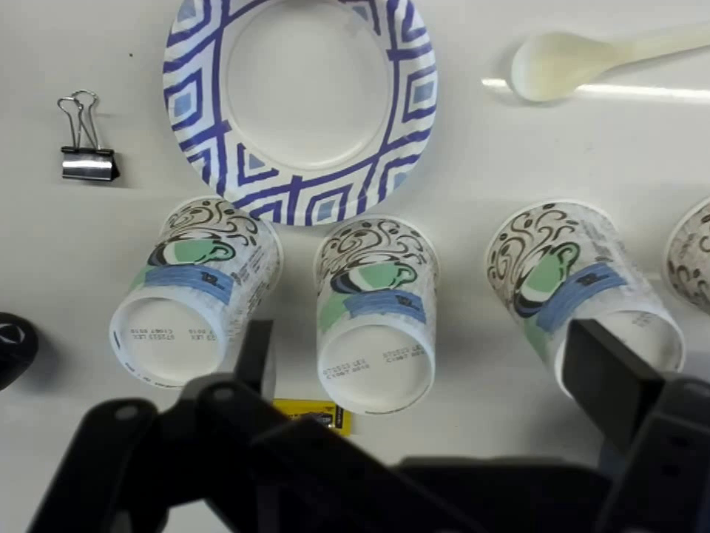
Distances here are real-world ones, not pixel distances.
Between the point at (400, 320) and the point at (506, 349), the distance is 0.17 m.
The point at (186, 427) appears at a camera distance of 0.11 m.
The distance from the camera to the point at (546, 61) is 0.31 m.
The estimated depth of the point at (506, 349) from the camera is 0.41 m.
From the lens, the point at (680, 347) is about 0.27 m away.
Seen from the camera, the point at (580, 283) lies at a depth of 0.28 m.
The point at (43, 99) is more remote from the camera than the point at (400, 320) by 0.06 m.
